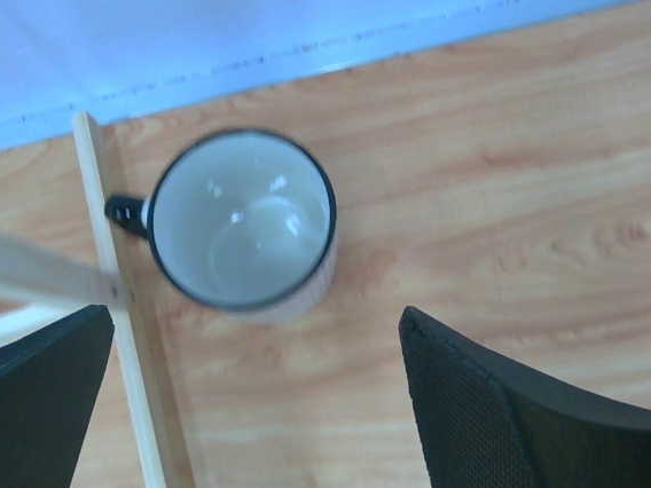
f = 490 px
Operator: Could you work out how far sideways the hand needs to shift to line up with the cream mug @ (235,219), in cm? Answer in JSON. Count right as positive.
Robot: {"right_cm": -1.7}
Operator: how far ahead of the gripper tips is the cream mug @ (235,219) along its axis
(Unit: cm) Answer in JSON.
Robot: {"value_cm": 14.6}
